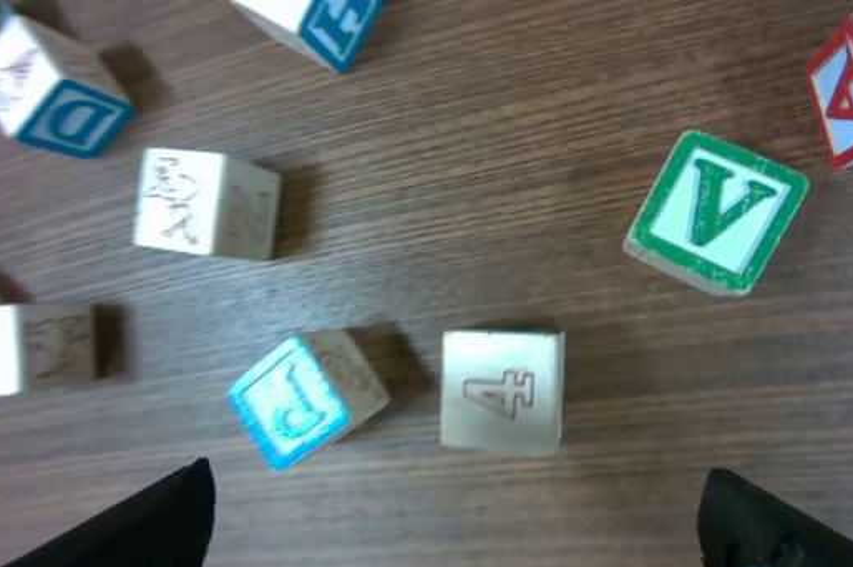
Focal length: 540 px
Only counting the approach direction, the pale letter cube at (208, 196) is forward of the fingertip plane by 8.5 cm.
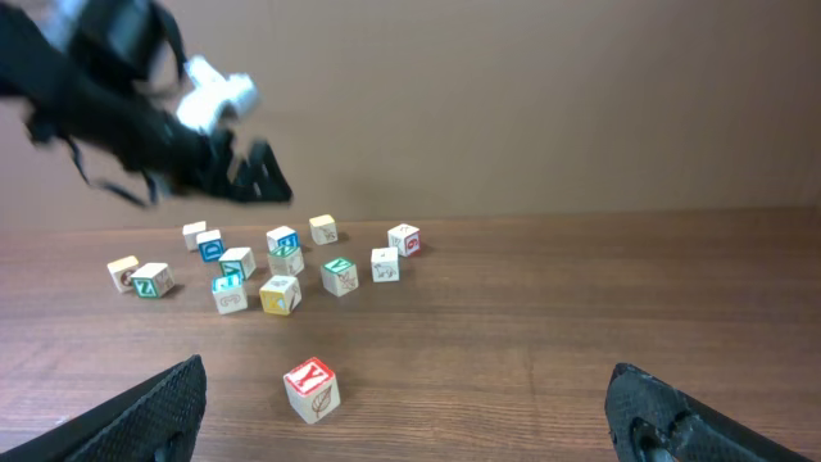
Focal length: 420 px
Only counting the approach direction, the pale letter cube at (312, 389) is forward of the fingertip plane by 15.7 cm.
